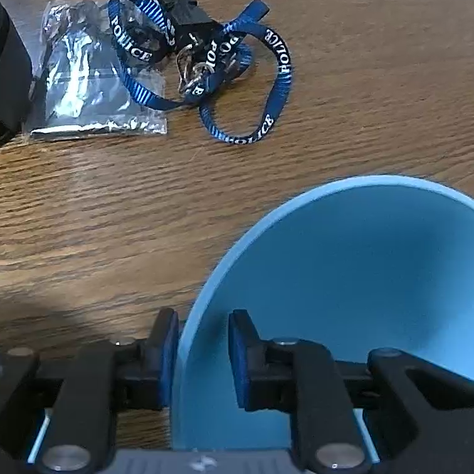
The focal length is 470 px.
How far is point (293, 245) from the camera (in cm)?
16.0
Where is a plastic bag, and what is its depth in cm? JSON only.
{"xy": [79, 94], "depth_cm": 24.3}
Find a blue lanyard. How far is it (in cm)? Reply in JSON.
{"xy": [222, 57], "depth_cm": 24.6}
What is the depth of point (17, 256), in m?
0.22
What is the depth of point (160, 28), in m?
0.25
